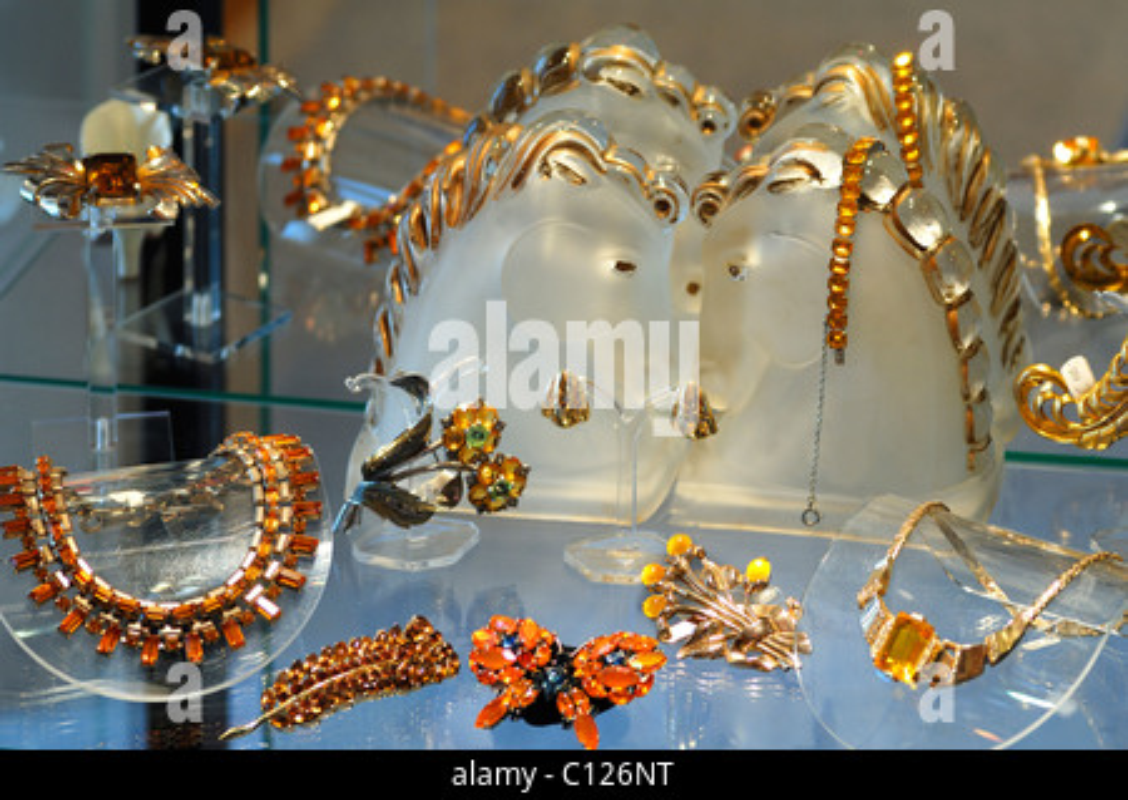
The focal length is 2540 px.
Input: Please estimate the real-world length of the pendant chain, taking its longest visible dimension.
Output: 6.6 centimetres
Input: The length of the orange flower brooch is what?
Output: 5.2 centimetres
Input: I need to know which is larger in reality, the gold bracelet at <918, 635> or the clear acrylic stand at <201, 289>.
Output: the clear acrylic stand
